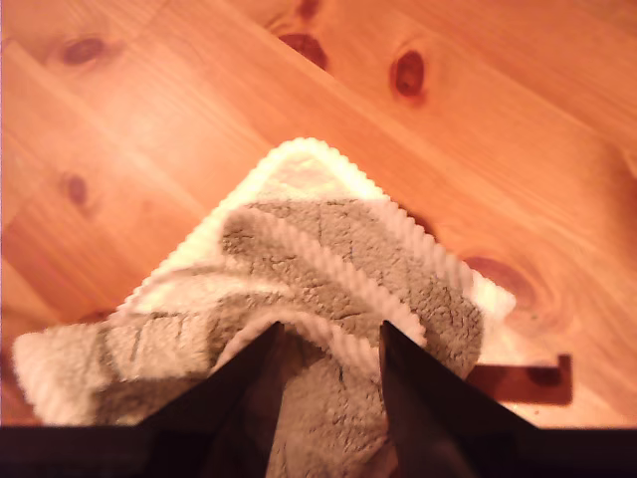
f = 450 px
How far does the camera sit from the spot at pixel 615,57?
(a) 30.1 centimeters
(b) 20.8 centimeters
(b) 20.8 centimeters

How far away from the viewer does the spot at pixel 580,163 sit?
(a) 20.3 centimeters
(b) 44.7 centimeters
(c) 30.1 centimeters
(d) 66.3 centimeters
(a) 20.3 centimeters

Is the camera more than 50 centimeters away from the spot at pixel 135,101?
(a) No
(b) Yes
(a) No

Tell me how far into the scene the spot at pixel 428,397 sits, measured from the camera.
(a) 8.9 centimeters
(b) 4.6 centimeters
(a) 8.9 centimeters

